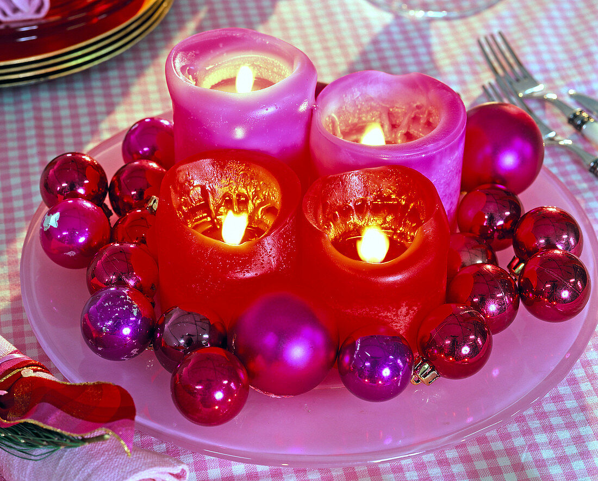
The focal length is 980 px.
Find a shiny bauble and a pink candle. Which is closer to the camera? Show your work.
Shiny bauble: pixel (283, 345), depth ≈ 45.9 cm
Pink candle: pixel (391, 128), depth ≈ 56.7 cm
Compare the depths: 45.9 < 56.7
Closer: shiny bauble
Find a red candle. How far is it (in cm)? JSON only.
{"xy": [396, 266], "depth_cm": 47.0}
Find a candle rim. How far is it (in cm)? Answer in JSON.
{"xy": [402, 148], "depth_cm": 50.0}
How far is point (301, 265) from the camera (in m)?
0.507
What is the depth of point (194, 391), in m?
0.449
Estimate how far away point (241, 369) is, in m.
0.458
